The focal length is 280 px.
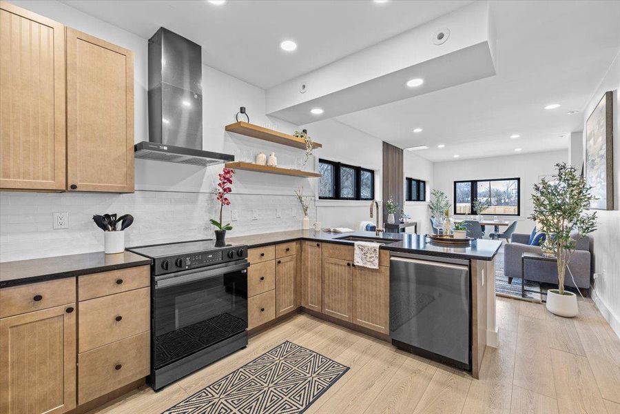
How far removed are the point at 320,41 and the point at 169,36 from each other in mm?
1336

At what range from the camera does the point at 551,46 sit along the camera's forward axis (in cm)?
274

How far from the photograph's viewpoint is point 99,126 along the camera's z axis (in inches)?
78.3

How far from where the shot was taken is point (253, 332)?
2.73 metres

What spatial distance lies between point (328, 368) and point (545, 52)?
368 centimetres

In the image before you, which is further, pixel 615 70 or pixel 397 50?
pixel 615 70

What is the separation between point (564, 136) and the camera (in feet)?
20.5

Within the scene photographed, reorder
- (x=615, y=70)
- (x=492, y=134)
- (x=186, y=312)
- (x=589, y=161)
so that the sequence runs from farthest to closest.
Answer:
(x=492, y=134)
(x=589, y=161)
(x=615, y=70)
(x=186, y=312)

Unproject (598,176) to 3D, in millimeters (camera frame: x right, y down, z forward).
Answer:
(3485, -362, 3389)

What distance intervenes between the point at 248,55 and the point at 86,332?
266 cm

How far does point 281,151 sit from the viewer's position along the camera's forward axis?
383 cm

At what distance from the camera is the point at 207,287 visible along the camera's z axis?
2203mm

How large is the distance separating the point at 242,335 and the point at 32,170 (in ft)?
6.28

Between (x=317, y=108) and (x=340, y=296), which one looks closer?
(x=340, y=296)

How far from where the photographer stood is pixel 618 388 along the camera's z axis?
1.93 metres

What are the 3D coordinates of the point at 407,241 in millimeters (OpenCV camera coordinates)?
(928, 331, 2668)

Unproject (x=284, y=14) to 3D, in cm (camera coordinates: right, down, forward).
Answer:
(-21, -155, 226)

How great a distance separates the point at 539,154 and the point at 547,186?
21.5 feet

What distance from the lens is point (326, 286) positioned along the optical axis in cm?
296

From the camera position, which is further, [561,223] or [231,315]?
[561,223]

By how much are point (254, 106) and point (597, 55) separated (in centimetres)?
377

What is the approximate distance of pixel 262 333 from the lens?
2.79m

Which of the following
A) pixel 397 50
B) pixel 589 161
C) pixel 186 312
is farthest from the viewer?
pixel 589 161
